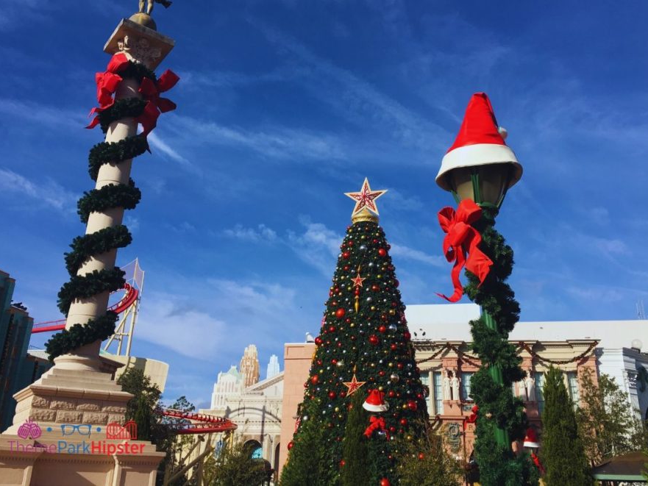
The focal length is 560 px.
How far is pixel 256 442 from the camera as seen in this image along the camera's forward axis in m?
45.4

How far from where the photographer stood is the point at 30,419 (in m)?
14.2

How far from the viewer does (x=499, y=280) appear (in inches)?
472

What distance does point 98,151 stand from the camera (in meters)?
18.2

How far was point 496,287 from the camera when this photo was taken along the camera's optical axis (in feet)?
38.4

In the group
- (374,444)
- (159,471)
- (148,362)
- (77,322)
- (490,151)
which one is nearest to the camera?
(490,151)

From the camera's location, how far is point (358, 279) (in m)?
23.9

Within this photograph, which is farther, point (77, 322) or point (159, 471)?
point (159, 471)

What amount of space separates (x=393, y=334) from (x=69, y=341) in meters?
12.2

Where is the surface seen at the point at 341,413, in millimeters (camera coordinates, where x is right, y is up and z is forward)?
(695, -6680, 21730)

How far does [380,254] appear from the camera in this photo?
80.3ft

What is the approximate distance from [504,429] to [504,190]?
17.0 ft

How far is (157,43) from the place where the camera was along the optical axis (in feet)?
65.3

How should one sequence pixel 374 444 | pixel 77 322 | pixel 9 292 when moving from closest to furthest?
pixel 77 322
pixel 374 444
pixel 9 292

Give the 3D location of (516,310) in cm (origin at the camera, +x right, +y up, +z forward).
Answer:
(409, -144, 1175)

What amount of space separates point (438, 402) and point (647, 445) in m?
11.1

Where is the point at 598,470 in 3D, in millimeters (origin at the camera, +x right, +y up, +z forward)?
(9002, -7481, 18174)

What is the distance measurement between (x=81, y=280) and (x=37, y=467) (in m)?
5.26

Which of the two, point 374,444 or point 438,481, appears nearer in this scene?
point 438,481

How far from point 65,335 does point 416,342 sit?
74.8 feet

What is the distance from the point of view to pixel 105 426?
1509 cm

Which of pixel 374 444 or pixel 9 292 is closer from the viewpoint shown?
pixel 374 444

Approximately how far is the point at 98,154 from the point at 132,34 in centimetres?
474
